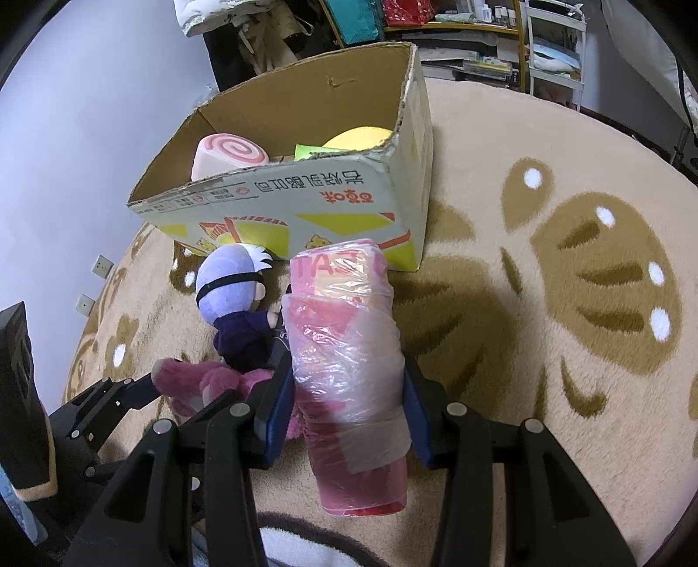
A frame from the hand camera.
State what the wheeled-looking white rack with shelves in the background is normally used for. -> Storing and holding items
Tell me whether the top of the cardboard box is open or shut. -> Open
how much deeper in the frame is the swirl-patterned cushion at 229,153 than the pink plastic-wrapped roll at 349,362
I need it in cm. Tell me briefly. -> by 11.7cm
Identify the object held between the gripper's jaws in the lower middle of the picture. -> It is a pink roll-shaped item wrapped in clear plastic.
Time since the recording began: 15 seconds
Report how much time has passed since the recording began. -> 15 seconds
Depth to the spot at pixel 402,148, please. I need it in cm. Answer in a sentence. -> Its depth is about 10.3cm.
